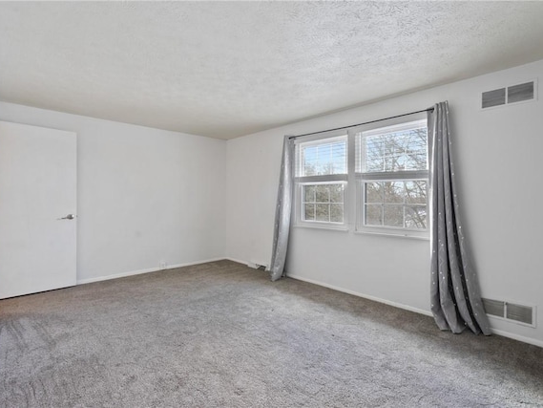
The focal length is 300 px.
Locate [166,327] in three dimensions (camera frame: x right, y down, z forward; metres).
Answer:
(-1.00, 1.18, 2.94)

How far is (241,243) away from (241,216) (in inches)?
19.8

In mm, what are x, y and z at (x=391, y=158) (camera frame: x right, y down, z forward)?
(1412, -537, 3527)

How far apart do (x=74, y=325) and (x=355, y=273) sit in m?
3.10

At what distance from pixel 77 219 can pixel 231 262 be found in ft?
8.45

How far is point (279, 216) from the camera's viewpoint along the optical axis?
15.4 feet

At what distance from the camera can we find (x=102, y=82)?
3110 mm

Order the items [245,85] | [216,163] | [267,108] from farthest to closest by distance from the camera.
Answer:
[216,163]
[267,108]
[245,85]

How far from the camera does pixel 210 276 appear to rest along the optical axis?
15.6 ft

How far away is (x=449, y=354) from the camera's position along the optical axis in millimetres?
2397

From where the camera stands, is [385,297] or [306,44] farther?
[385,297]

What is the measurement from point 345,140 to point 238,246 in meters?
2.93

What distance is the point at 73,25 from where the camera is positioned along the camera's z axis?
2.11m

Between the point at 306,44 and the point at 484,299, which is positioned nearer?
the point at 306,44

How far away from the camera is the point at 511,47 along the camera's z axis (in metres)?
2.26

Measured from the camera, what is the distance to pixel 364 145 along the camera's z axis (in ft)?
12.4

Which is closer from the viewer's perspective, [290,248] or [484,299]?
[484,299]

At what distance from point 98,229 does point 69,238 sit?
1.43 ft

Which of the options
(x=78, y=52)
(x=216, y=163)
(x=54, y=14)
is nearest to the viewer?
(x=54, y=14)

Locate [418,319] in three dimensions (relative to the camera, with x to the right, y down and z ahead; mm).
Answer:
(1502, 1178, 3064)

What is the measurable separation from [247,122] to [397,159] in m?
2.30

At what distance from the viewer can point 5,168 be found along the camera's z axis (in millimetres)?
3715

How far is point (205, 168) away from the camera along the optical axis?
5.78 m
